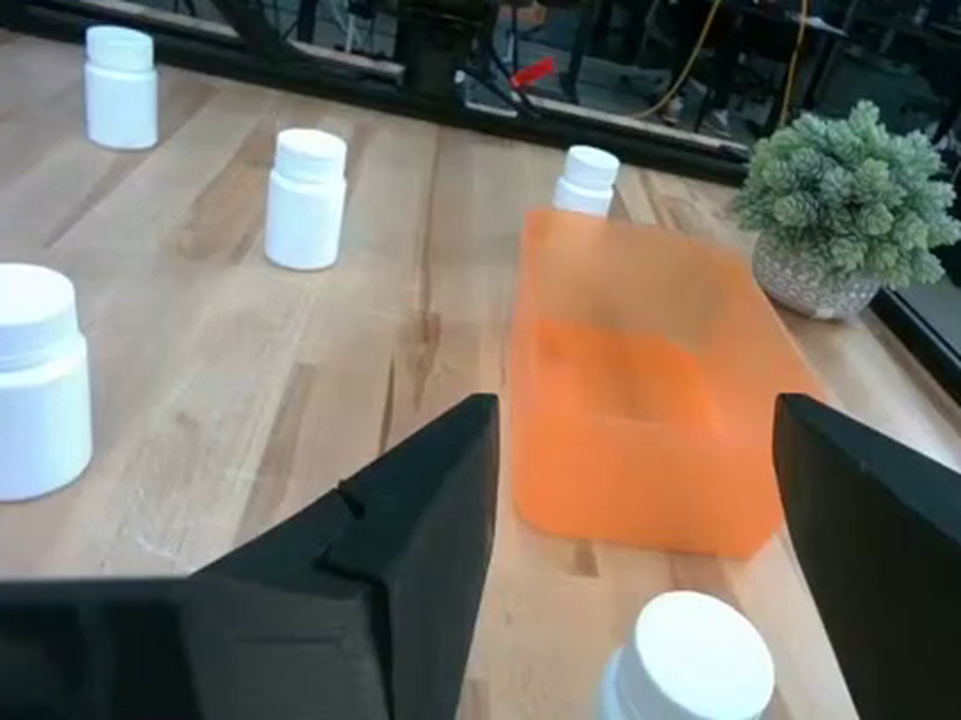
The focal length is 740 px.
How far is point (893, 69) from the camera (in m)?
4.333
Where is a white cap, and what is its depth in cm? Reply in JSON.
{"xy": [1, 303], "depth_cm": 22.7}
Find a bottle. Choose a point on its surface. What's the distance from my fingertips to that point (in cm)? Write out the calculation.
Where the fingertips would meet: pixel (653, 435), depth: about 10.9 cm
Bottle: pixel (10, 348), depth: about 22.5 cm
Ahead = object depth - fingertip depth = 22.5 - 10.9 = 11.6 cm
Right of the fingertips: about -18.7 cm
Down from the fingertips: about -0.6 cm
Distance = sqrt(ahead^2 + right^2 + down^2) = sqrt(11.6^2 + (-18.7)^2 + (-0.6)^2) = 22.0 cm
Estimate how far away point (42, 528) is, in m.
0.246
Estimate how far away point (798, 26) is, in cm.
420.6
